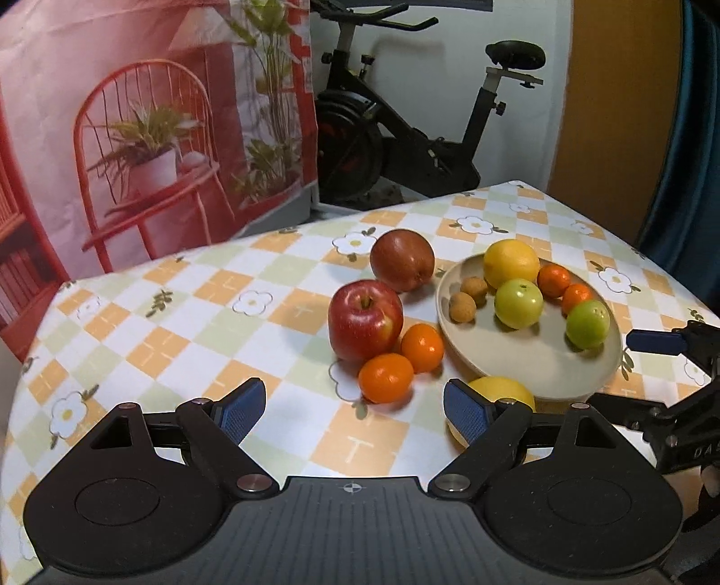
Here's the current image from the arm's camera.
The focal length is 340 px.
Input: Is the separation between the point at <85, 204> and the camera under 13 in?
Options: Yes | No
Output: No
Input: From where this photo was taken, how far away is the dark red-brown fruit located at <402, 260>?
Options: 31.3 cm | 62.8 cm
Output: 31.3 cm
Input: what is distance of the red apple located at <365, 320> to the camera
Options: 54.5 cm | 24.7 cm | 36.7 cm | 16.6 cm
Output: 24.7 cm
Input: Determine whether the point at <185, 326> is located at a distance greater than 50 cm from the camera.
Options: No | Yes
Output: No
